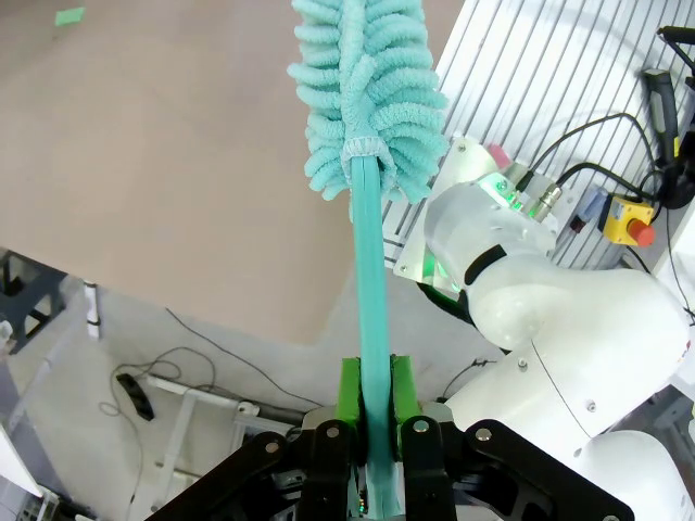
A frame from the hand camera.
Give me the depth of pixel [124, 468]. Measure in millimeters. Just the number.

2338

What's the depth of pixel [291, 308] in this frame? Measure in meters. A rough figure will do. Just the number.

0.50

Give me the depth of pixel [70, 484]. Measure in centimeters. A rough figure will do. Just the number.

265

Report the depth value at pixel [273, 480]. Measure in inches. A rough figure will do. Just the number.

4

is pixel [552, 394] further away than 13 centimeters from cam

yes

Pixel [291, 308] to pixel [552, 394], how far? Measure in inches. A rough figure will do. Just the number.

13

